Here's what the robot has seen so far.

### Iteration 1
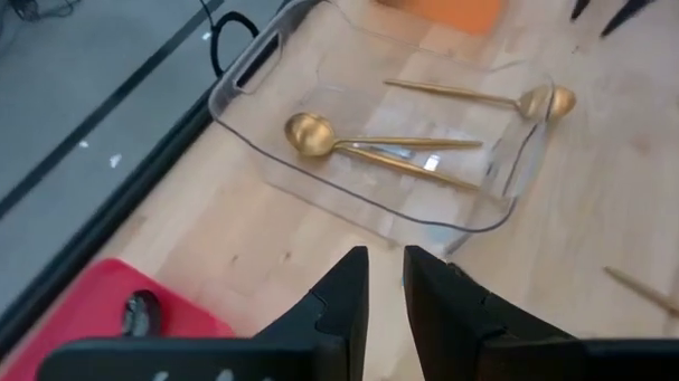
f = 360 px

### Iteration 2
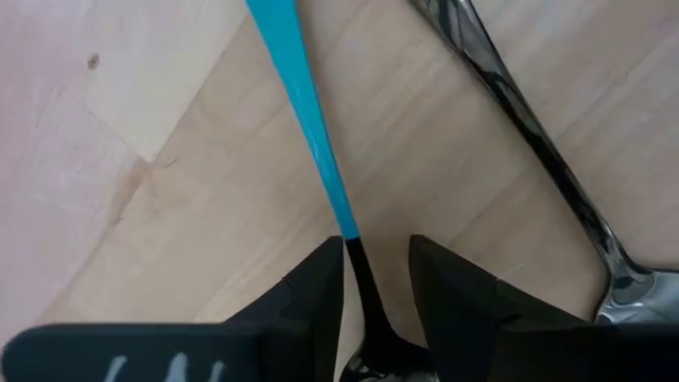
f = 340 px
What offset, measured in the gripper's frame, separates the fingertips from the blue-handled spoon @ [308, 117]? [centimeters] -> Estimate: 2.0 cm left, 4.3 cm up and 0.3 cm forward.
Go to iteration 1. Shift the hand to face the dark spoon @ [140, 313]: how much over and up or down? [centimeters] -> Approximately 18.8 cm left and 13.5 cm down.
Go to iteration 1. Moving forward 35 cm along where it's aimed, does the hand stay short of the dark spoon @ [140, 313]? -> No
